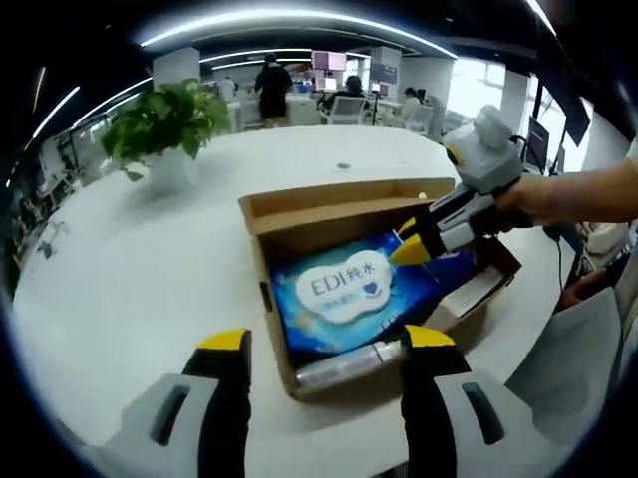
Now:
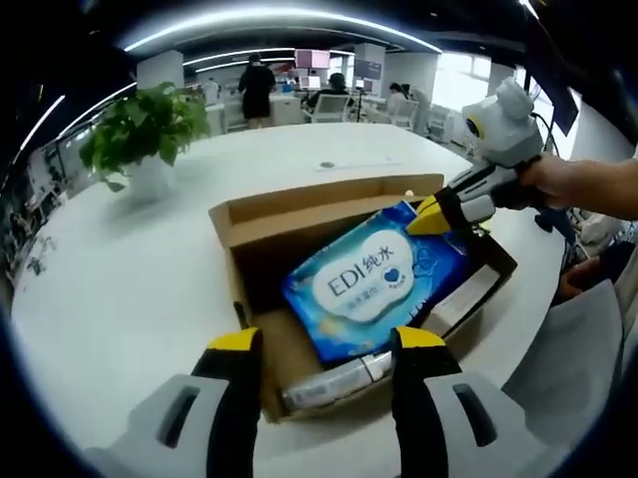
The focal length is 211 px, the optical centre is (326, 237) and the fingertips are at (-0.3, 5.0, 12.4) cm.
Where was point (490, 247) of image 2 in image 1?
[497, 248]
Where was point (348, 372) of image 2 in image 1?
[360, 358]
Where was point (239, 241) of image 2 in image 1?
[266, 229]
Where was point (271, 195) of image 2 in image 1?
[292, 191]
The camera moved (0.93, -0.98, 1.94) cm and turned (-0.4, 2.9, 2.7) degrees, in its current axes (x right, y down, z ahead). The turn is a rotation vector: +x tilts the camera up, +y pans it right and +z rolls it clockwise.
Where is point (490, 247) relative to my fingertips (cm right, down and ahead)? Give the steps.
Same point in image 1: (497, 248)
Lens distortion: too large to triangulate
Depth by eye ~ 20.9 cm
Right of the camera ~ 20.9 cm
Down from the camera ~ 1.3 cm
From the fingertips = (right, down, depth) - fingertips = (20.9, 1.3, 20.9) - (-0.3, 5.0, 12.4) = (21.2, -3.7, 8.5) cm
Is that point where the fingertips would close? no
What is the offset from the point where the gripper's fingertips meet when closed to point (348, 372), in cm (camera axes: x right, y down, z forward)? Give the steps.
Same point in image 1: (360, 358)
Lens distortion: too large to triangulate
Depth by eye ~ 15.5 cm
Right of the camera ~ 1.9 cm
Down from the camera ~ 11.8 cm
From the fingertips = (right, down, depth) - fingertips = (1.9, 11.8, 15.5) - (-0.3, 5.0, 12.4) = (2.2, 6.8, 3.1) cm
Is that point where the fingertips would close? no
